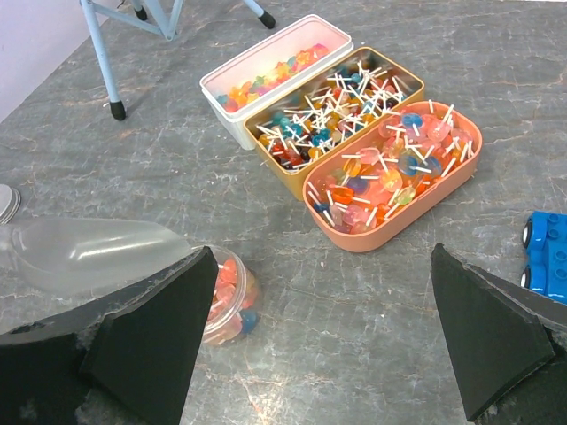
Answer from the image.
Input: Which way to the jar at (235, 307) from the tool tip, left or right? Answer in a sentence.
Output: With the gripper as reference, the jar at (235, 307) sits to the left.
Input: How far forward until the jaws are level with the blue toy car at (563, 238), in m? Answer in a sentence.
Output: Only counting the approach direction, the blue toy car at (563, 238) is forward of the fingertip plane by 0.114 m.
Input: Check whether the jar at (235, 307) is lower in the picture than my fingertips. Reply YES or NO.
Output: YES.
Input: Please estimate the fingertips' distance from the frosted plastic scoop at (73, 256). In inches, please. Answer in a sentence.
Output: The straight-line distance between the gripper tips and the frosted plastic scoop at (73, 256) is 8.0 in.
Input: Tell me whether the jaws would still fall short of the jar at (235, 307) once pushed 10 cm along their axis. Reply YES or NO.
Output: NO
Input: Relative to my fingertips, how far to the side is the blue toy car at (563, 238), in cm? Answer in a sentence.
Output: The off-center distance of the blue toy car at (563, 238) from the gripper centerline is 21.2 cm to the right.
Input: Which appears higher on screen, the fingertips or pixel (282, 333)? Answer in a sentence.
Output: The fingertips are higher in the image.
